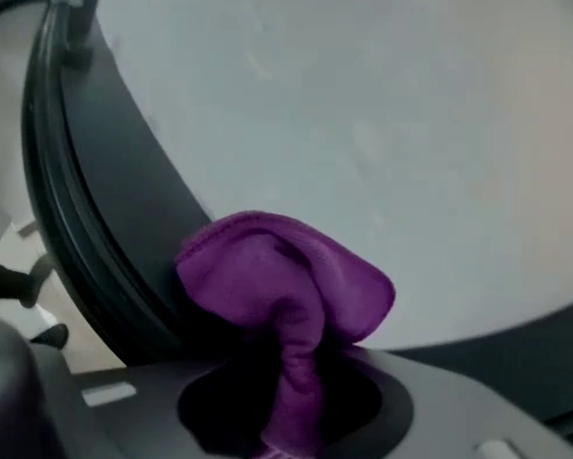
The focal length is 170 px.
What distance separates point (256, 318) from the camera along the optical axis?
0.302ft

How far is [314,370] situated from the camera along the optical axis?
0.073 meters

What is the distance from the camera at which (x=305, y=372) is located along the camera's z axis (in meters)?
0.071

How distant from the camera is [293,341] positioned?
0.079 metres

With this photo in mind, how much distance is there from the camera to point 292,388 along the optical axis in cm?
6.8

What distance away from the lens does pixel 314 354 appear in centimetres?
7.9
